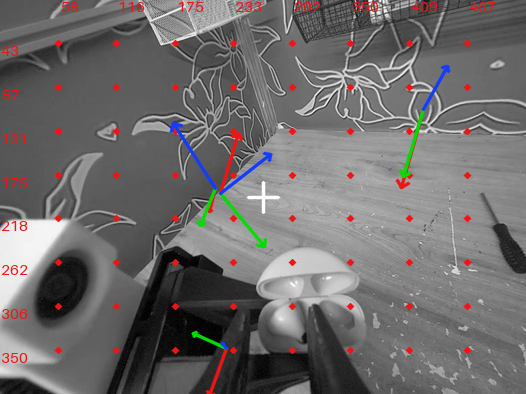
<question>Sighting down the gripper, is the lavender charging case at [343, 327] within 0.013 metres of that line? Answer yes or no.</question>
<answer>no</answer>
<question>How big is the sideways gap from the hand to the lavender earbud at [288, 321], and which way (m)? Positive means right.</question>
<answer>0.005</answer>
